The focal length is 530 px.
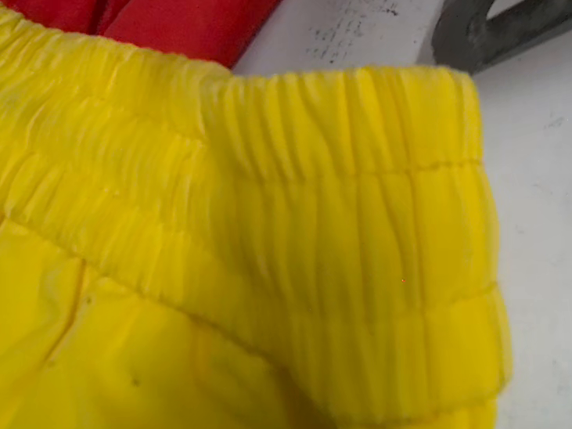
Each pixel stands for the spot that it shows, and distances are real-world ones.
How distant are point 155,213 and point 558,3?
0.104 meters

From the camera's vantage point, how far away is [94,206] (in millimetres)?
143

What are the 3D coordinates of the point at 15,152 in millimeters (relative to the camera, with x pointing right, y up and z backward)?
(-68, 16, -157)

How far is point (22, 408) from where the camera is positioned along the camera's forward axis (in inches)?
5.28

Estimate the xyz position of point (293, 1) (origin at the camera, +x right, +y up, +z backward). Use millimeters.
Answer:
(3, 81, -211)

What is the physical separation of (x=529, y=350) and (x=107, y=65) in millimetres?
125

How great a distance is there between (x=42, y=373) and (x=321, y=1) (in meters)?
0.145

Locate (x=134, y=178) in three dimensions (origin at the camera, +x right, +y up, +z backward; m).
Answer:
(-0.035, 0.009, -0.138)

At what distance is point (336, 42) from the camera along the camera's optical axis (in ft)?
0.622

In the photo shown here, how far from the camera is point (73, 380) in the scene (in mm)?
132

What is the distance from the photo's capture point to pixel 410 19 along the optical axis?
0.179m

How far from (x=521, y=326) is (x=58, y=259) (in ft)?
0.370

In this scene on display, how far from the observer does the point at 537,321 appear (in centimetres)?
11.6

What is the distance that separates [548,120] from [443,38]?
0.128ft

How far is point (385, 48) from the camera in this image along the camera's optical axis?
0.582ft

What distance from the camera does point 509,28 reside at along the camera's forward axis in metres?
0.116

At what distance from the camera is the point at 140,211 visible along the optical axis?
13.6cm
